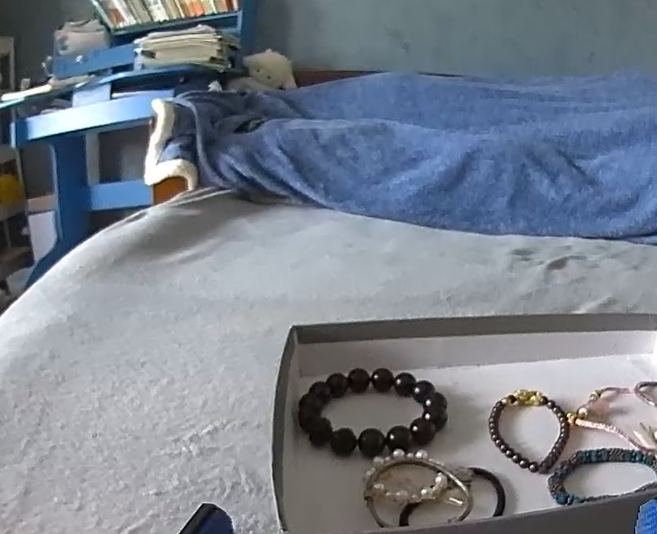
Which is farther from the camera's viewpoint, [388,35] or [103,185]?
[103,185]

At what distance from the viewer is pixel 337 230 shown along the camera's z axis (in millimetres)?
808

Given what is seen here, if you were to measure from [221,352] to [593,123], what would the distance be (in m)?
0.968

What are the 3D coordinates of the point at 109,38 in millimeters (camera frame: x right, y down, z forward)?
(-813, -841, 1563)

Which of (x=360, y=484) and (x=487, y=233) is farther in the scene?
(x=487, y=233)

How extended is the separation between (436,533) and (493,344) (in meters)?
0.208

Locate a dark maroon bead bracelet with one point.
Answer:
[530, 432]

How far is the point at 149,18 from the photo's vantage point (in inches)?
60.41

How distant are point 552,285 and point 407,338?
0.274 metres

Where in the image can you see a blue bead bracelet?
(608, 473)

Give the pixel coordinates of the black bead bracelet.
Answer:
(371,410)

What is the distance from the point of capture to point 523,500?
20.4cm

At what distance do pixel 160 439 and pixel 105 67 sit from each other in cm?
172.6

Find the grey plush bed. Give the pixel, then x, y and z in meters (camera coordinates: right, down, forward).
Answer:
(28, 446), at (-0.189, 0.095, 0.254)

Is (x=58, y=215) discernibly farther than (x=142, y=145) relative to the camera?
No

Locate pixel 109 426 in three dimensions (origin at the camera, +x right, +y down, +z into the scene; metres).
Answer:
(-0.140, 0.089, 0.280)

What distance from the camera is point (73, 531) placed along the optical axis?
194 mm

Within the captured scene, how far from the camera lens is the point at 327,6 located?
1.649 meters

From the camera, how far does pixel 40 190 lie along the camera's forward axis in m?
1.842

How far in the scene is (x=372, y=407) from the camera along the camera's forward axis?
29.4cm

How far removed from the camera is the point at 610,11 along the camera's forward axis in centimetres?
150.8
